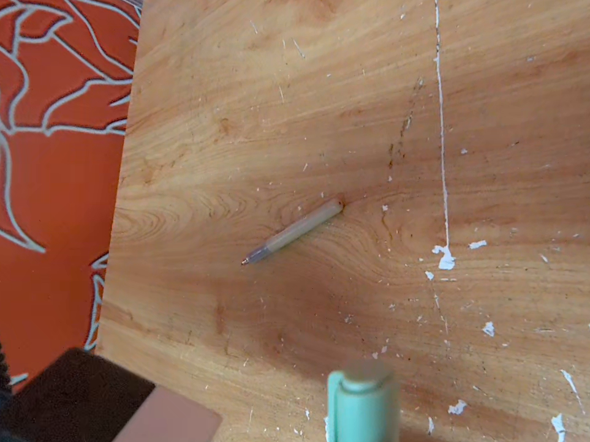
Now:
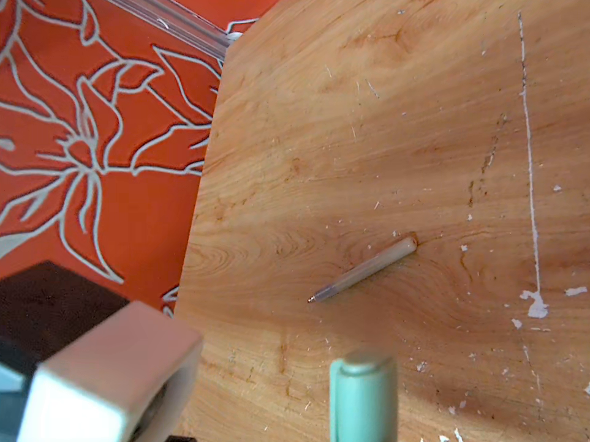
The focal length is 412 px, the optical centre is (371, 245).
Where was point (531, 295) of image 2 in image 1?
[441, 249]
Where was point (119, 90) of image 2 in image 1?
[21, 39]
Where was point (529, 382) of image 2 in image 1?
[439, 326]
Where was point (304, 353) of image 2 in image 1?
[240, 313]
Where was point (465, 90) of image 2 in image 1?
[386, 53]
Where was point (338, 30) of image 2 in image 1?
out of view
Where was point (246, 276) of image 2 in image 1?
[179, 240]
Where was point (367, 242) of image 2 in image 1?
[297, 203]
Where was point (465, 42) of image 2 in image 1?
[385, 4]
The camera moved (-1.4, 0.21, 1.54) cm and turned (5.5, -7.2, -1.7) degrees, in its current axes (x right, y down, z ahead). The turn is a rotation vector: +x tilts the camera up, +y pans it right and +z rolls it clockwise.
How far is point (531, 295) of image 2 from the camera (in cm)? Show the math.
Match in image 1: (441, 249)
Lens distortion: small
With the camera's turn undone = (441, 249) rotated by (-5.5, 7.2, 1.7) degrees = (496, 292)
Shift in x = 496 - 531 = -35 px
Pixels from centre = 496 - 371 = 125 px
Depth = (focal length * move right - pixels from centre * move ahead) / shift = (412 * (-1.4) - 125 * 1.54) / (-35) = (-576.8 - 192.5) / (-35) = -769.3 / (-35) = 22.0 cm
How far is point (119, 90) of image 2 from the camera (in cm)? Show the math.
Match in image 1: (21, 39)
Lens distortion: small, but non-square pixels can throw off triangulation
Depth by eye: about 62.9 cm
